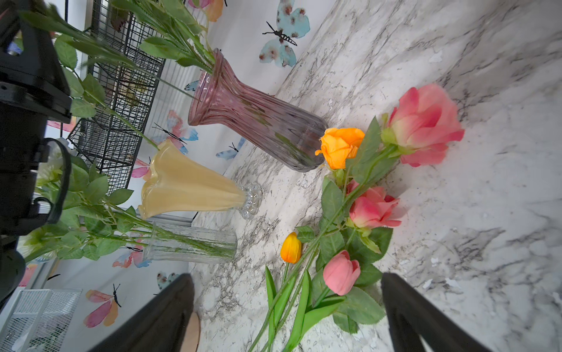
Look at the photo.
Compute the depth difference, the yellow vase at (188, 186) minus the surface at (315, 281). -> Looks like 9.5 cm.
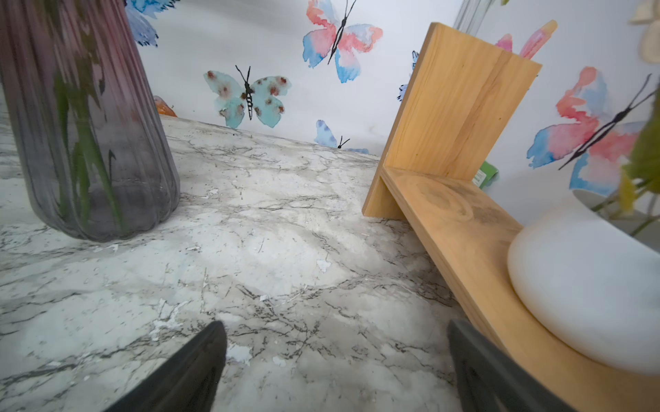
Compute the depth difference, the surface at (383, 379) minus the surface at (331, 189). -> Looks like -20.2 cm.
